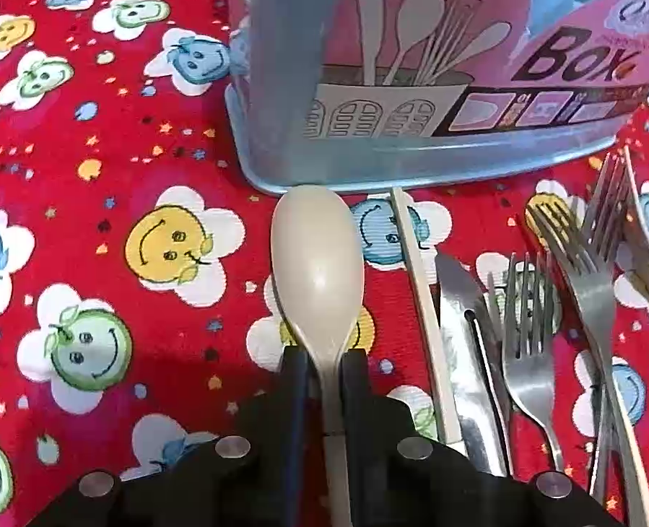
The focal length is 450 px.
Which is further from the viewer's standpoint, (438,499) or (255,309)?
(255,309)

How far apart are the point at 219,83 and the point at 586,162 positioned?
17.1cm

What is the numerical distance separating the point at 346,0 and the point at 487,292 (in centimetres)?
10.6

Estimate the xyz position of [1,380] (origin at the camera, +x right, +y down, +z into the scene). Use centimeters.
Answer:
(-10.2, 3.8, 11.0)

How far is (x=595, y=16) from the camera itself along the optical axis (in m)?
0.09

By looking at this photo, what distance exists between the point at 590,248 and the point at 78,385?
18.8 centimetres

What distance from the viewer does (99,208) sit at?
13.8 cm

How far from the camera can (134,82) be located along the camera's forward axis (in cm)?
16.2

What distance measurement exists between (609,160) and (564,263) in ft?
0.28

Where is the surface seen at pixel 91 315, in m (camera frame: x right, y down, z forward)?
(-0.072, 0.017, 0.125)

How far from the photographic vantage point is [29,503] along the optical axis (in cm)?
9.7

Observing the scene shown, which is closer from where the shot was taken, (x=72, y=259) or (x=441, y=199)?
(x=72, y=259)

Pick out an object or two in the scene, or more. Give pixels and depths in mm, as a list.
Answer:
- beige spoon [320, 271]: 132 mm
- knife [465, 329]: 139 mm

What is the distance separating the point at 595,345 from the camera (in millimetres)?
136

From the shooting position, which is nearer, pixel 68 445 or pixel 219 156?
pixel 68 445

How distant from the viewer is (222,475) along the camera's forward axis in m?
0.07

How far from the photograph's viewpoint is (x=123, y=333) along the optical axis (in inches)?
4.88

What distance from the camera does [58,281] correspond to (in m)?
0.13
